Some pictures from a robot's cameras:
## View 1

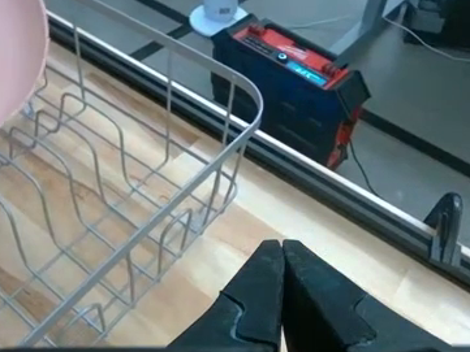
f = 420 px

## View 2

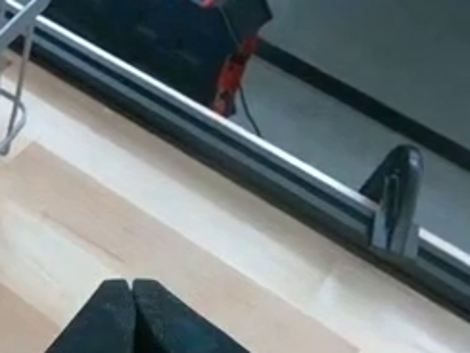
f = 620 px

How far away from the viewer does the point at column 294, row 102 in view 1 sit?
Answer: 1.32 m
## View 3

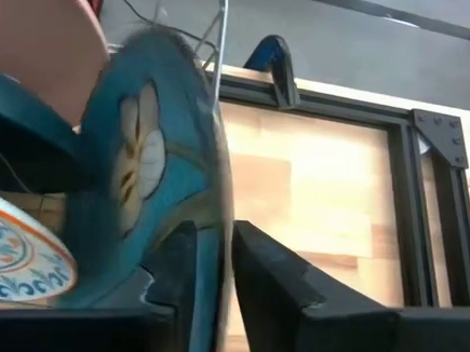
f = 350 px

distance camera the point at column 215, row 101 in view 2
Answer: 1.35 m
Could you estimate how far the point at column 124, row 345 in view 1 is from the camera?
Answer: 0.32 m
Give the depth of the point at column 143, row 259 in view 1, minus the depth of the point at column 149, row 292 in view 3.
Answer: 0.31 m
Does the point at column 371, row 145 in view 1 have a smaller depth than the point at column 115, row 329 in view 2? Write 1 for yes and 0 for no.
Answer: 0
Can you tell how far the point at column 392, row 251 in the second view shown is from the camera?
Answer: 0.36 m
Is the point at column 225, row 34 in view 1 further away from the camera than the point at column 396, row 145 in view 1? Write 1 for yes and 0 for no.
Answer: 0
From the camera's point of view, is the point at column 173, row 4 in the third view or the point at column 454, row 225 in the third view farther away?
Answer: the point at column 173, row 4 in the third view
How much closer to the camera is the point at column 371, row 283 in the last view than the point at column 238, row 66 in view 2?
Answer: 0.99 m
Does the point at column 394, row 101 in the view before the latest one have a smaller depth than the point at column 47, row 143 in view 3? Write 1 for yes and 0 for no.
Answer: 0
